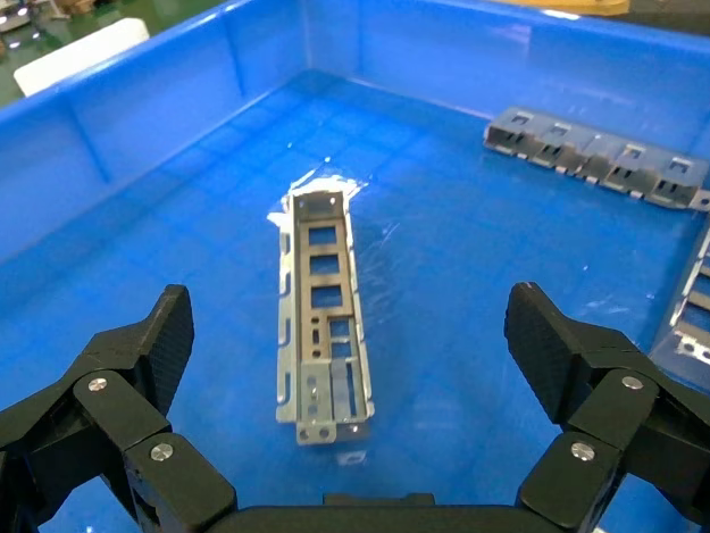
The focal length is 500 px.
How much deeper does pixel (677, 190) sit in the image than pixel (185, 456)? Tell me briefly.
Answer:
Roughly 189 mm farther from the camera.
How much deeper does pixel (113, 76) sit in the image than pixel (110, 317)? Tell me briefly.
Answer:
Roughly 45 mm farther from the camera.
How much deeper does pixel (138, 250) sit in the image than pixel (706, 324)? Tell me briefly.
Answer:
Roughly 42 mm farther from the camera.
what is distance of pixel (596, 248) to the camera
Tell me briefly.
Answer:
Maybe 261 mm.
